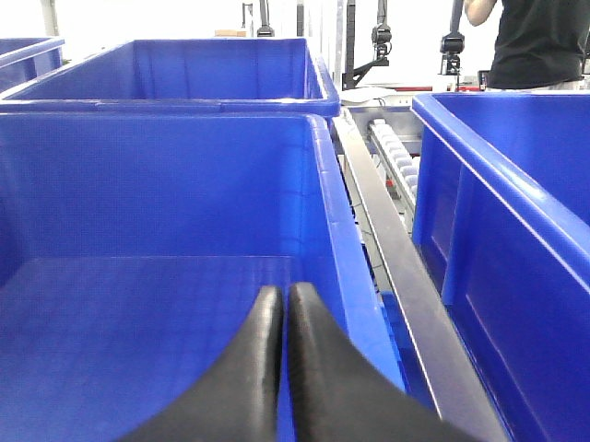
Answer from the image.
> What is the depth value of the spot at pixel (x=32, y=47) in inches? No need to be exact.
approximately 31 inches
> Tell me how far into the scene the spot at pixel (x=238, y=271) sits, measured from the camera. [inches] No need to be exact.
approximately 18 inches
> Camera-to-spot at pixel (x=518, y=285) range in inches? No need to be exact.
approximately 12 inches
